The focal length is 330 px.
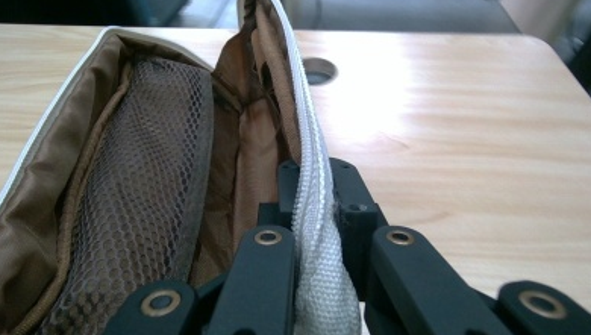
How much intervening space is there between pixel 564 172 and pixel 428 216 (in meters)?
0.115

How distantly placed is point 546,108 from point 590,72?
43.98 inches

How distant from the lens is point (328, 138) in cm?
27.4

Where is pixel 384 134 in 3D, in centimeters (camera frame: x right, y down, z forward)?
(7.4, -2.8, 27.6)

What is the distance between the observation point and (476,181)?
0.242 m

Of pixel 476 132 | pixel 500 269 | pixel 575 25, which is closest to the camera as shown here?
pixel 500 269

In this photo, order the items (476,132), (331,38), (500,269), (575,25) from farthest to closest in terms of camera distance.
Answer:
(575,25) → (331,38) → (476,132) → (500,269)

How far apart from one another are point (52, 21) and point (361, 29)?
1.289 meters

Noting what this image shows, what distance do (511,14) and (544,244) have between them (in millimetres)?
1874

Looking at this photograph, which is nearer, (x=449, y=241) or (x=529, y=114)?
(x=449, y=241)

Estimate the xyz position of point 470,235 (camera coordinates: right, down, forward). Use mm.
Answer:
(113, 44, 215)

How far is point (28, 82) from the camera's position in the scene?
33.5 cm

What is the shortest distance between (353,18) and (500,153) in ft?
5.363

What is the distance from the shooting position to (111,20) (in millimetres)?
1151

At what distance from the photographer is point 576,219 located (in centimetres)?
22.1

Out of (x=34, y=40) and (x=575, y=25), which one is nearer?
(x=34, y=40)

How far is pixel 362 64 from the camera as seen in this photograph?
34.3 cm

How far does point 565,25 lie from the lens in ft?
4.655

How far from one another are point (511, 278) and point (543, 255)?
2.9 centimetres

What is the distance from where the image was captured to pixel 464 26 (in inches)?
63.76

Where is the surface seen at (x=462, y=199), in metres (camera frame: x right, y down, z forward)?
(0.117, 0.022, 0.232)

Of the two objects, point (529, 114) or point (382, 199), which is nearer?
point (382, 199)

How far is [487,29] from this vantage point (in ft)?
5.242
